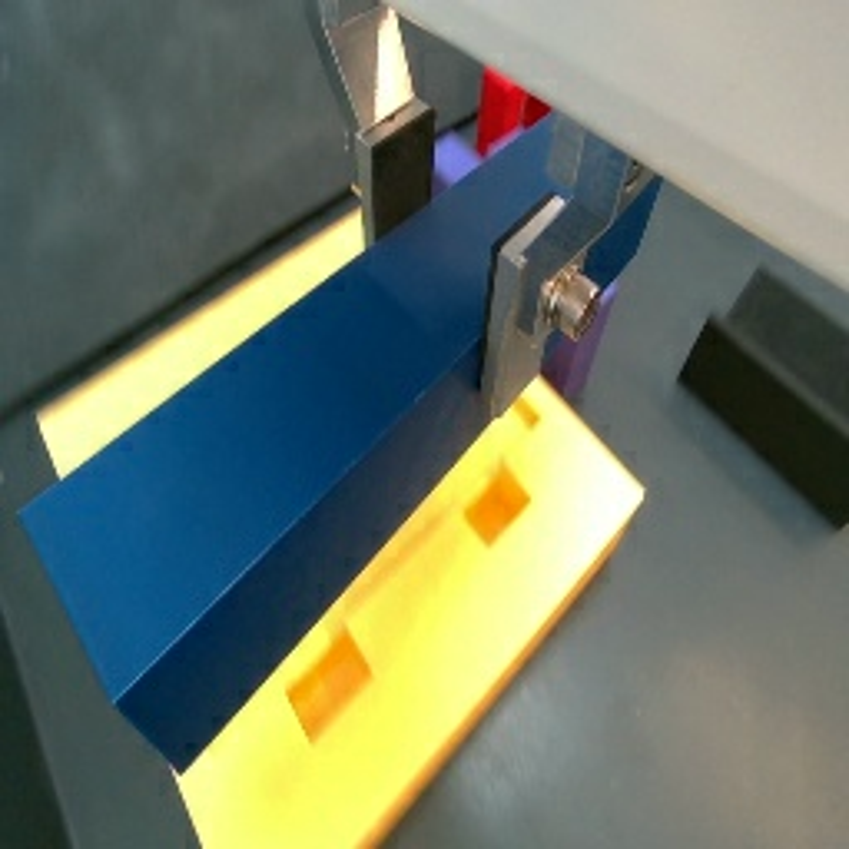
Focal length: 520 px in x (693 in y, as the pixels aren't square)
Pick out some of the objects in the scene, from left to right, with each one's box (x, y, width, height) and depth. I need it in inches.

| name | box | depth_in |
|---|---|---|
| yellow block with holes | [40, 219, 603, 630] | 8.4 |
| black rectangular block | [355, 99, 79, 146] | 5.9 |
| purple block | [434, 133, 47, 63] | 14.5 |
| red block | [478, 70, 73, 86] | 17.1 |
| purple block | [544, 282, 73, 119] | 13.1 |
| black rectangular block | [680, 272, 169, 255] | 12.3 |

